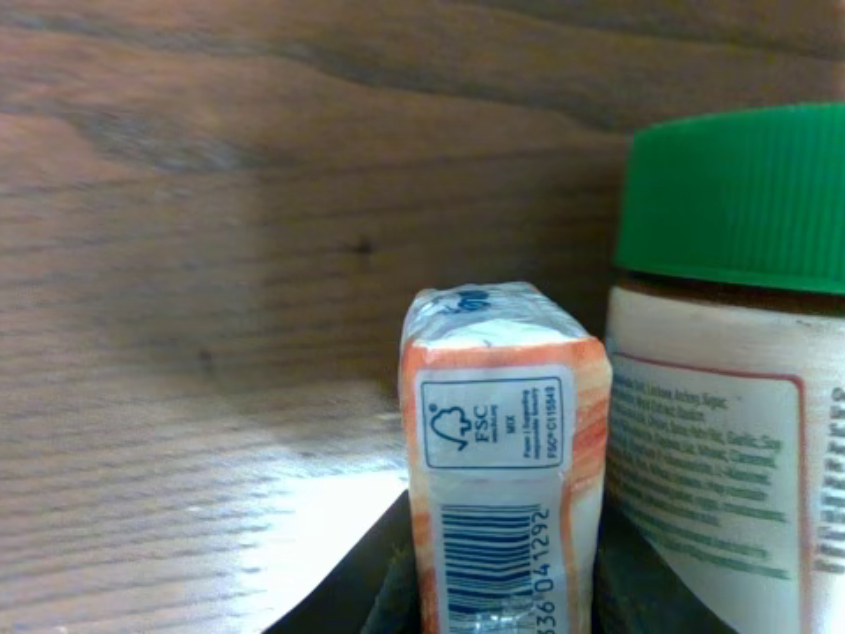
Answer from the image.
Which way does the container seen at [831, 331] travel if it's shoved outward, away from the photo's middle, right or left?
right
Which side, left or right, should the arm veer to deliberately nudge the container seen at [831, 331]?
right
